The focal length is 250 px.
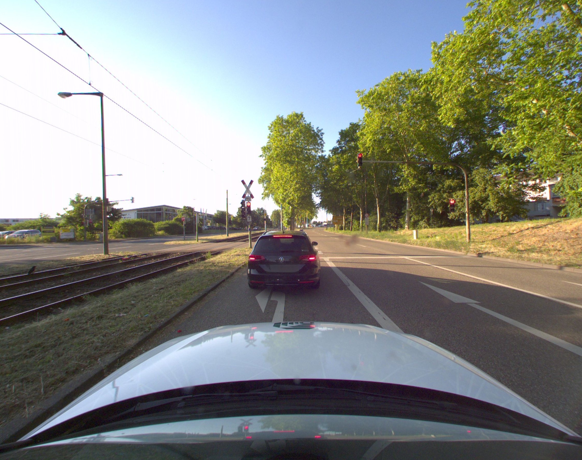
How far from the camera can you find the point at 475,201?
2690 cm

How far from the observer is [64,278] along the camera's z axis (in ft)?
29.1

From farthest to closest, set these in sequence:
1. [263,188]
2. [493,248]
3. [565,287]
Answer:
[263,188]
[493,248]
[565,287]

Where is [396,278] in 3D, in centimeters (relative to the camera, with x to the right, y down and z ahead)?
(310, 139, 735)

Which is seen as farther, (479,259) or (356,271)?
(479,259)

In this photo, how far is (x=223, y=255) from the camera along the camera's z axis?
12759 mm

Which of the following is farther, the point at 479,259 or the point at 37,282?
the point at 479,259

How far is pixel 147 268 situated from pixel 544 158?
20882 mm

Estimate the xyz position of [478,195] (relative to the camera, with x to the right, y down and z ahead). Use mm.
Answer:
(18872, -3484, 25117)

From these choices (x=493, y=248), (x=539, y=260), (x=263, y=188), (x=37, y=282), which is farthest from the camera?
(x=263, y=188)

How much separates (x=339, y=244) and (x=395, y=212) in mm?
33374

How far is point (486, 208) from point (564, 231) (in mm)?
14168

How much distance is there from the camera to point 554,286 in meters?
6.17

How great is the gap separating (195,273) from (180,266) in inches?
130

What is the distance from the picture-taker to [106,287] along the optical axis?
6465mm

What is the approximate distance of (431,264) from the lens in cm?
984

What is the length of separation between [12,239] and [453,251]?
46752mm

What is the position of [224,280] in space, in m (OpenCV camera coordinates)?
(-1.87, 1.38, 7.00)

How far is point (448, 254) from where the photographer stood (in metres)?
13.2

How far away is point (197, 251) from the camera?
53.3ft

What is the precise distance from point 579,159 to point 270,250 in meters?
19.4

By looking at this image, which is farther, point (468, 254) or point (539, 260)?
point (468, 254)

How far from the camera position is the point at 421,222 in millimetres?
38864
